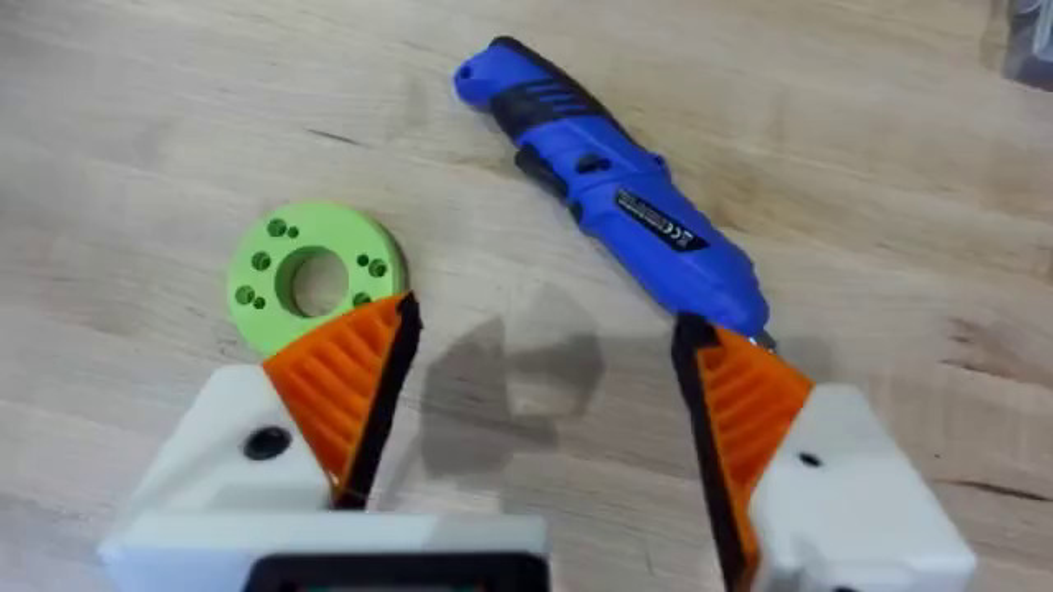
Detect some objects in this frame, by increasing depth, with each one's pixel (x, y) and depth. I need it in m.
blue electric screwdriver: [622, 194], 0.293 m
green plastic ring: [262, 308], 0.308 m

